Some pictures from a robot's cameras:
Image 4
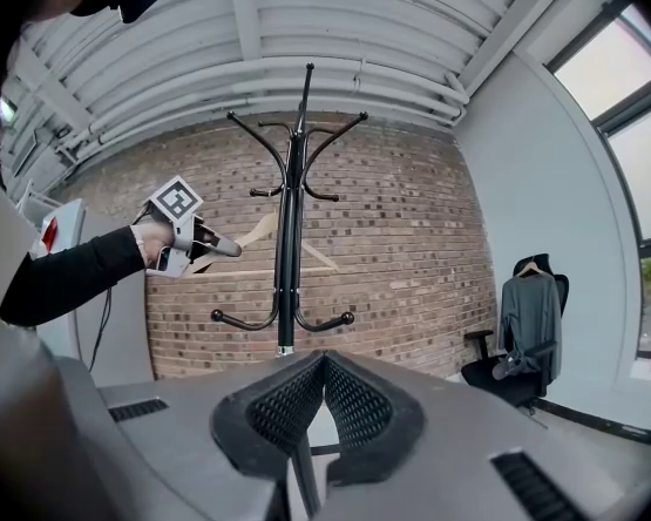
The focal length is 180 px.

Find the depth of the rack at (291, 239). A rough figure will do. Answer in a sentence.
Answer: The rack at (291, 239) has a depth from the camera of 371 mm.
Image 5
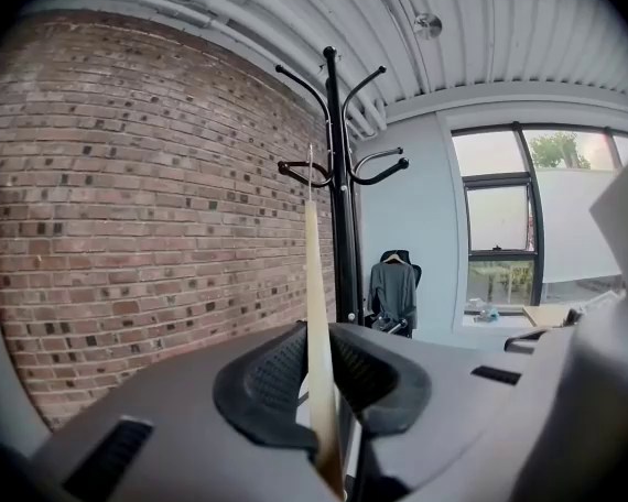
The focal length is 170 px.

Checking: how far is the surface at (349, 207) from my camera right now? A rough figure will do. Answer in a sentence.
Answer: The surface at (349, 207) is at a depth of 307 mm.
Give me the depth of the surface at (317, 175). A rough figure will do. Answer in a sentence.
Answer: From the viewpoint of this photo, the surface at (317, 175) is 1297 mm away.
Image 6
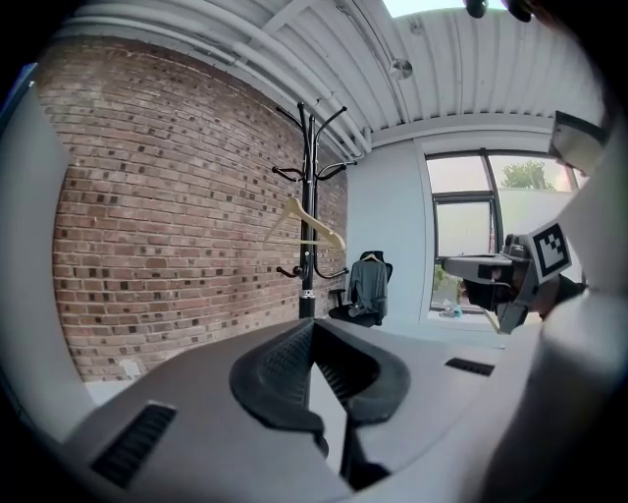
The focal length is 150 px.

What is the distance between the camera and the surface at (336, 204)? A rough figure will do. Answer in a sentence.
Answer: In this image, the depth of the surface at (336, 204) is roughly 1920 mm.
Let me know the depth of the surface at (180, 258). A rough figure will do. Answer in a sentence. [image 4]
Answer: Measured from the camera, the surface at (180, 258) is 255 mm away.
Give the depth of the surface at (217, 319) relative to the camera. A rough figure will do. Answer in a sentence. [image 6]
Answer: Judging by eye, the surface at (217, 319) is 787 mm from the camera.
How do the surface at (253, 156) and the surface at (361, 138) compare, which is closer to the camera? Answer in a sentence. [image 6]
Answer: Between the surface at (253, 156) and the surface at (361, 138), the one closer to the camera is the surface at (253, 156).
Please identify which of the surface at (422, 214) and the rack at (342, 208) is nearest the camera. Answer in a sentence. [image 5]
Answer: Weighing the surface at (422, 214) against the rack at (342, 208) for camera distance, the nearer is the rack at (342, 208).
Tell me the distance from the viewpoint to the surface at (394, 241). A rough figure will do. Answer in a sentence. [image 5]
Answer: From the lens, the surface at (394, 241) is about 1761 mm away.
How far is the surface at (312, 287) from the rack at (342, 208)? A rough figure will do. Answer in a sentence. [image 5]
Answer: The surface at (312, 287) and the rack at (342, 208) sit about 228 mm from each other.
